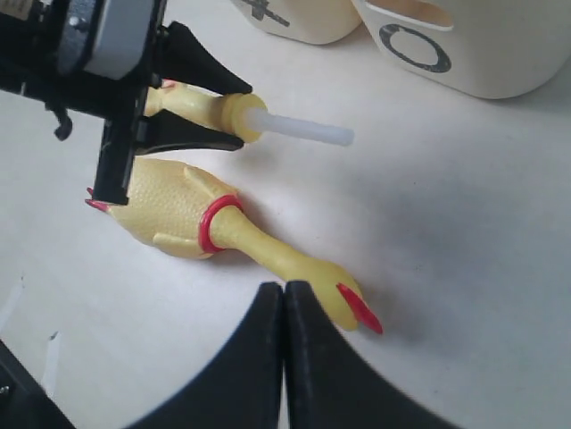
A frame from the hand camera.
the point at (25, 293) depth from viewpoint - 53.3 cm
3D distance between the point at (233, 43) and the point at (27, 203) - 35.1 cm
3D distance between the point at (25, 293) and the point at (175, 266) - 22.8 cm
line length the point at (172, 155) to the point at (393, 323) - 30.1 cm
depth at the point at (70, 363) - 46.1 cm
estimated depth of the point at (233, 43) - 51.3 cm
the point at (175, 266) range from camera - 43.8 cm
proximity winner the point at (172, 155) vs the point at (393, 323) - The point at (393, 323)
